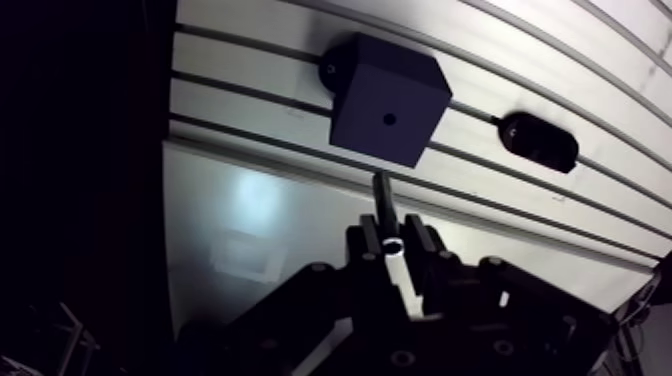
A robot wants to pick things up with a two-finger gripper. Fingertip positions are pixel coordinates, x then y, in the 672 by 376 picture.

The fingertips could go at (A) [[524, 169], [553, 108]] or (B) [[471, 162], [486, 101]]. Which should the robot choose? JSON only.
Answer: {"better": "A", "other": "misses"}

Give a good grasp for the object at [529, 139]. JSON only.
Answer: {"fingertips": [[532, 164], [552, 115]]}

